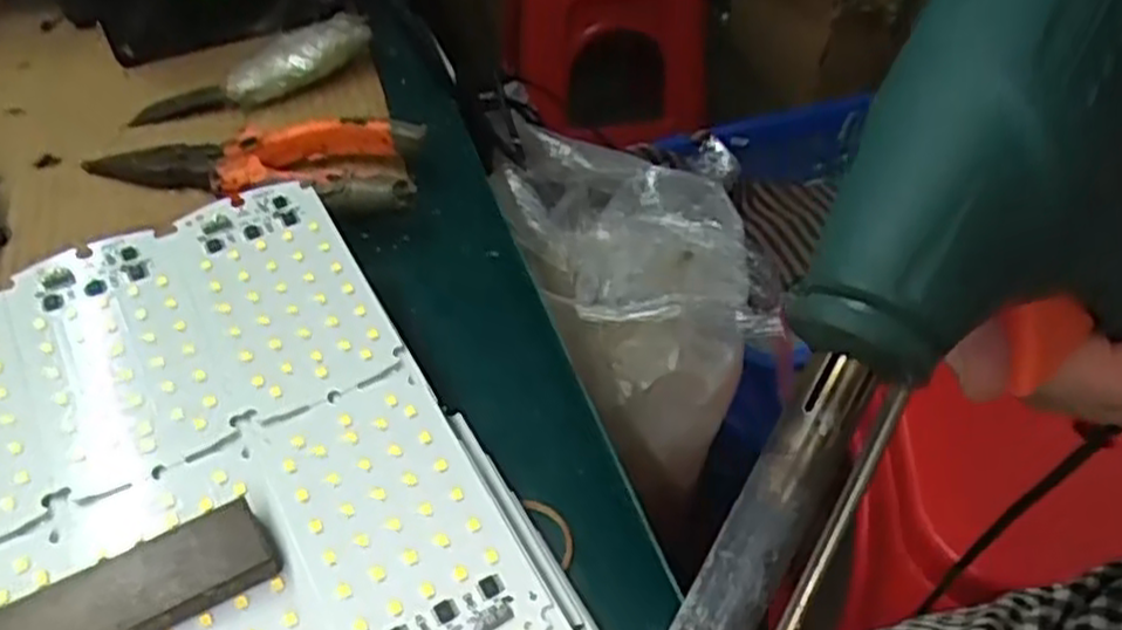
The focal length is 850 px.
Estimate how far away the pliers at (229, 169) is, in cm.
36.4
